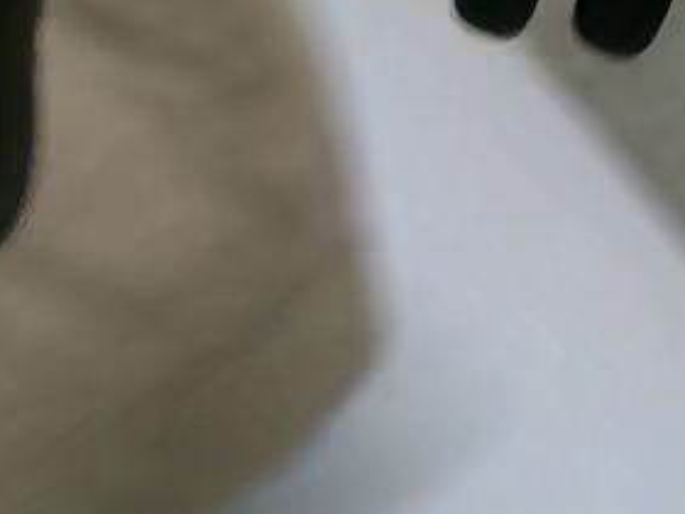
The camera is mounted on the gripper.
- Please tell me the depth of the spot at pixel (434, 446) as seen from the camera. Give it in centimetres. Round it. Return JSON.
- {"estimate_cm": 38}
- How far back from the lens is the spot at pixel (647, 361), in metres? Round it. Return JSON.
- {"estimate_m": 0.51}
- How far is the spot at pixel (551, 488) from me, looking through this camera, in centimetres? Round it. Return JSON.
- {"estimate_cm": 40}
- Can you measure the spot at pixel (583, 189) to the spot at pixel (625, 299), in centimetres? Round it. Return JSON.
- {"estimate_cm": 9}
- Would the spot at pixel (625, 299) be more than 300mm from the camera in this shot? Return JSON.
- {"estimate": true}
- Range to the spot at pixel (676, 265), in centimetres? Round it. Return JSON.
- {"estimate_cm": 61}
